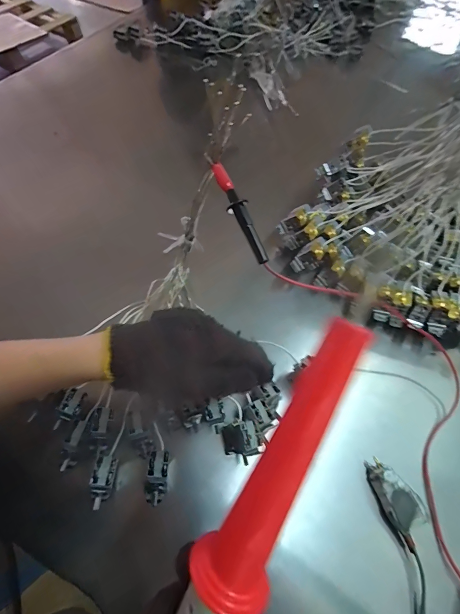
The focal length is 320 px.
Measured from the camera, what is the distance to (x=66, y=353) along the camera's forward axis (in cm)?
29.9

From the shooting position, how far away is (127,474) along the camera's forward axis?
419 mm

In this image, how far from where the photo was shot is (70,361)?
0.987ft

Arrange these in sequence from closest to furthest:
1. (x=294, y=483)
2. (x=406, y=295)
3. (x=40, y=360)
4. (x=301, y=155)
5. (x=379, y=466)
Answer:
(x=294, y=483) < (x=40, y=360) < (x=379, y=466) < (x=406, y=295) < (x=301, y=155)

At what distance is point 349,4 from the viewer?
1.13 meters

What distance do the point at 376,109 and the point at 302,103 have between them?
0.956ft

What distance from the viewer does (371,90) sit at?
1192mm

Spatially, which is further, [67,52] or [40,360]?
[67,52]

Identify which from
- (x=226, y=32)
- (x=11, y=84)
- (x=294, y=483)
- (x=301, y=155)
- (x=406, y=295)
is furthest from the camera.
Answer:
(x=301, y=155)

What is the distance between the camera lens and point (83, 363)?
0.996 ft

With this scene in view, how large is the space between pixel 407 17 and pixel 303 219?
1.16 metres

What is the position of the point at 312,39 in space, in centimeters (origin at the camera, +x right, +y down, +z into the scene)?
(24.8, -80.1, 95.1)

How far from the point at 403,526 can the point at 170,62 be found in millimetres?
1263

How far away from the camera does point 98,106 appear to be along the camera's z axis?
1010mm

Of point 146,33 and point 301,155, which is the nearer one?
point 146,33

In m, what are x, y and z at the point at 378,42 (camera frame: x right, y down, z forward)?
(0.561, -0.997, 1.194)

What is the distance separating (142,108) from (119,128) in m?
0.10

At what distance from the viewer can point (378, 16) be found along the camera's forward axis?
1196mm

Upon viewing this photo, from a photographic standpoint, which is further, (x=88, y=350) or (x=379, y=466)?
(x=379, y=466)

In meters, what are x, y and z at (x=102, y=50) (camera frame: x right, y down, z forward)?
(-0.382, -0.768, 0.948)

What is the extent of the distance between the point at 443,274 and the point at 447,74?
998 millimetres

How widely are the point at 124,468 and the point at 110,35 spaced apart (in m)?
1.17

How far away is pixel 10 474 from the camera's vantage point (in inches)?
15.29
